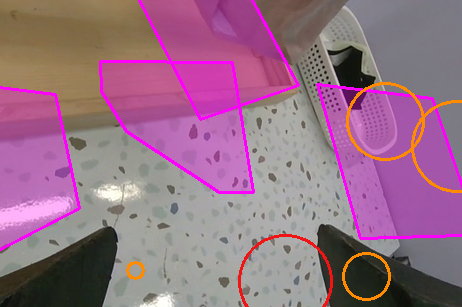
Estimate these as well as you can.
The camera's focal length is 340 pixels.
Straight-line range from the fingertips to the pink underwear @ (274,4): 0.26 meters.
